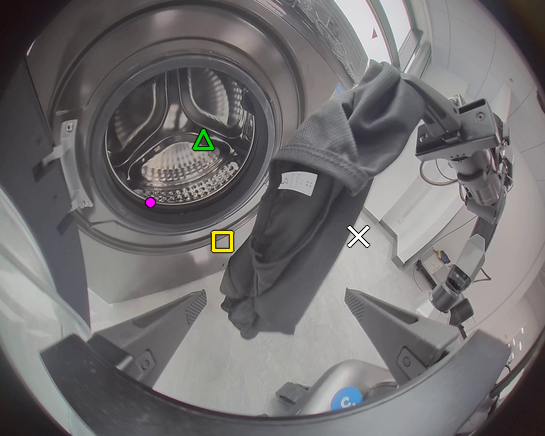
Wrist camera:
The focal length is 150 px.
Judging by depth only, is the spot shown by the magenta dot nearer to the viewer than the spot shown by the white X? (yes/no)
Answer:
yes
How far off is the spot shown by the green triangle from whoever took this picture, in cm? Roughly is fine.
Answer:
45 centimetres, roughly.
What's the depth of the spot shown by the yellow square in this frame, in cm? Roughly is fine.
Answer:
That's 41 centimetres.
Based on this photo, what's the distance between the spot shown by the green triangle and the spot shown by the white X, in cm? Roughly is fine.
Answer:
roughly 160 centimetres
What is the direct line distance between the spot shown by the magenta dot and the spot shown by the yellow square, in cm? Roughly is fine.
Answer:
About 22 centimetres.
